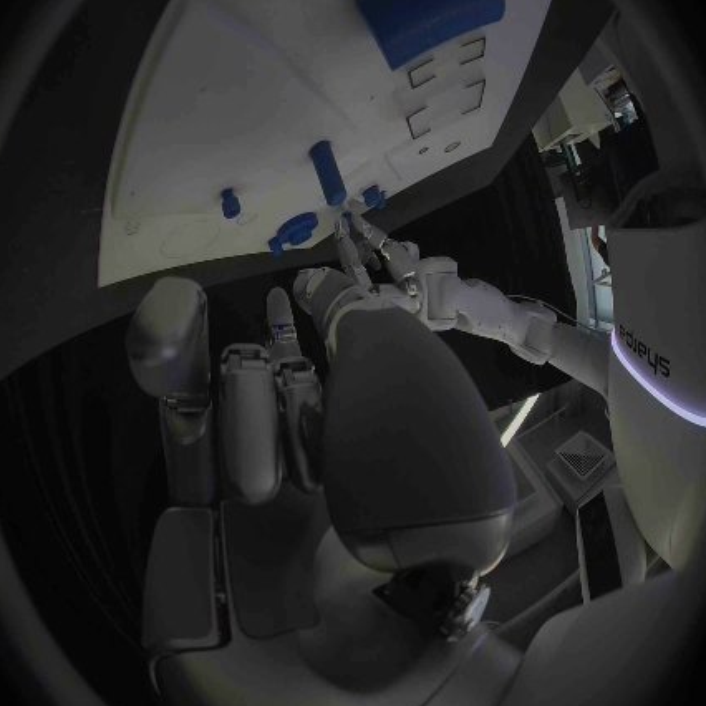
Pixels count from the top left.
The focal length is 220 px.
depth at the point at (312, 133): 0.116 m
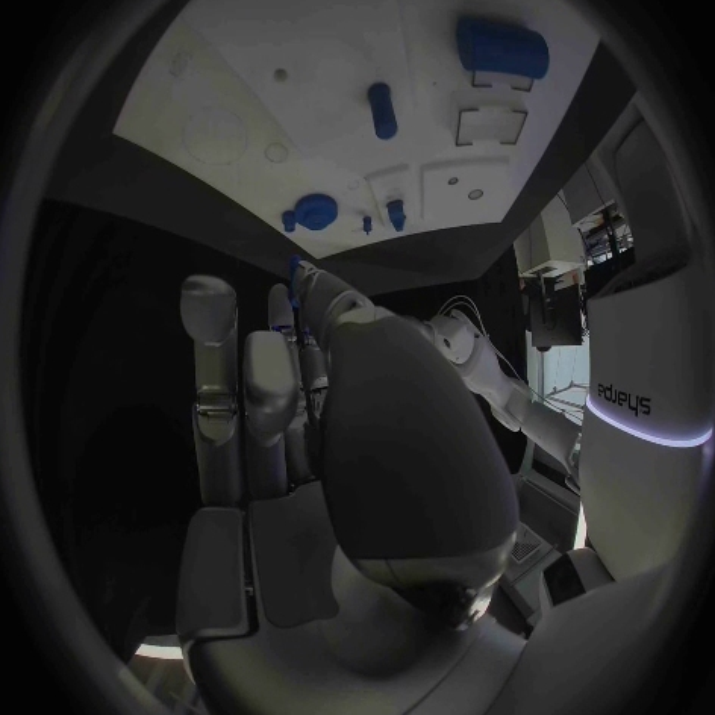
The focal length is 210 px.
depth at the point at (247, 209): 0.227 m
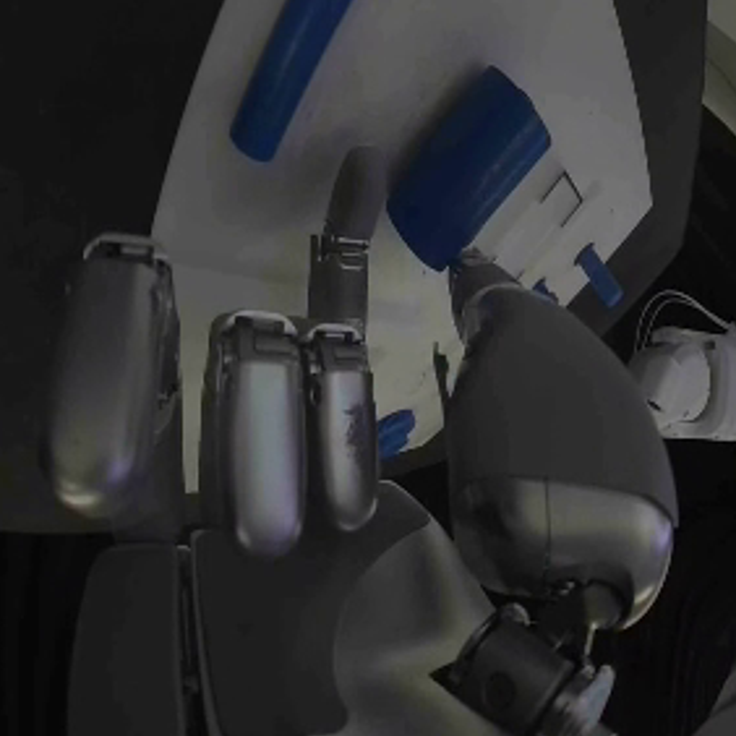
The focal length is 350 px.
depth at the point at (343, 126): 0.100 m
